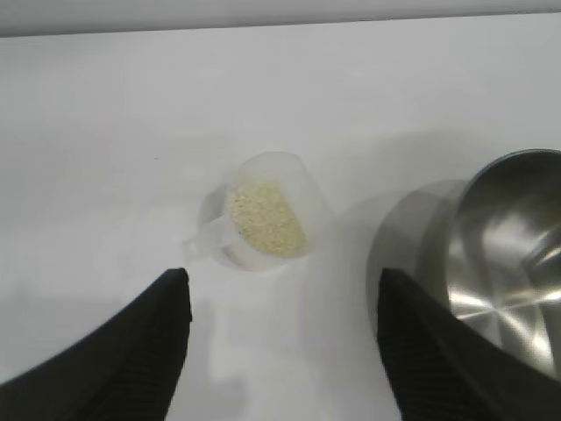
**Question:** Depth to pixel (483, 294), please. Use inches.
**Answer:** That's 15 in.

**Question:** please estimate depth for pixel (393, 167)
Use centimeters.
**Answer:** It's about 40 cm away.

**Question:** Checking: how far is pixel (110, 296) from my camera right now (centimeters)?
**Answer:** It's roughly 31 cm from the lens.

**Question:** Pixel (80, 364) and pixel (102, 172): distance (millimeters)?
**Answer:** Close to 276 mm.

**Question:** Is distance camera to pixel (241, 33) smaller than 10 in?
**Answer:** No

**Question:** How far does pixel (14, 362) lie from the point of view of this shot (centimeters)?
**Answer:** Estimated at 28 cm.

